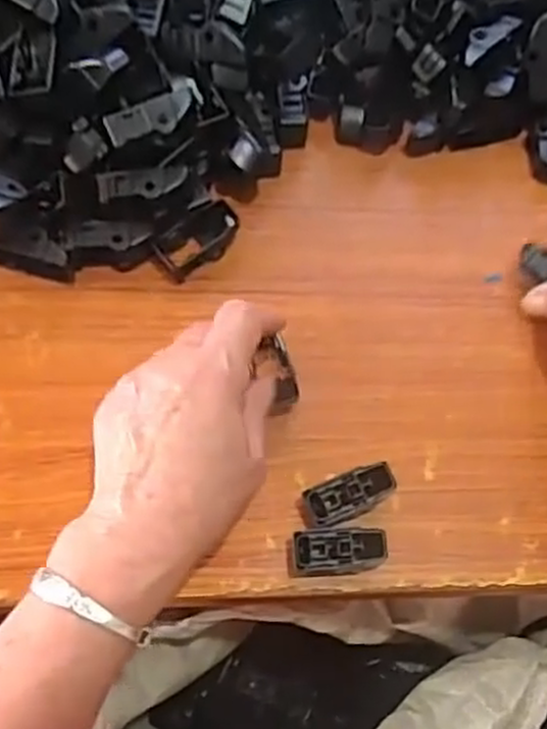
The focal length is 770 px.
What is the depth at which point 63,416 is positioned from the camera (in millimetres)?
445

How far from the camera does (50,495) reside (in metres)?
0.426

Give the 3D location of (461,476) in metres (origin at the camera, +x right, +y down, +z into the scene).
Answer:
(0.108, 0.067, 0.431)

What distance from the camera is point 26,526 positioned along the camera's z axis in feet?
1.372

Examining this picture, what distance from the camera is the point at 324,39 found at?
0.537 m

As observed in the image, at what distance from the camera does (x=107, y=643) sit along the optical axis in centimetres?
31.4

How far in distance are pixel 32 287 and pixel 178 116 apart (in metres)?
0.124

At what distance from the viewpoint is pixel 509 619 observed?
55.7 cm

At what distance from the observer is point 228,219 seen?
0.485 meters

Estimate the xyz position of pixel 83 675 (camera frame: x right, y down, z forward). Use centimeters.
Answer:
(-8.0, 13.2, 30.9)

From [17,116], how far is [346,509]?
271 mm

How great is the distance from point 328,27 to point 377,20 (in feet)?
0.145

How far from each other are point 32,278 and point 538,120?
32.5 cm

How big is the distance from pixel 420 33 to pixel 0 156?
0.823 ft

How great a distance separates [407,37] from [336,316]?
0.166m

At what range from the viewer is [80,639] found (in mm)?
309

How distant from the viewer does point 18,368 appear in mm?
453

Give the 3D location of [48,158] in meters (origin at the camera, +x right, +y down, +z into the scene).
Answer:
(-0.120, -0.102, 0.474)
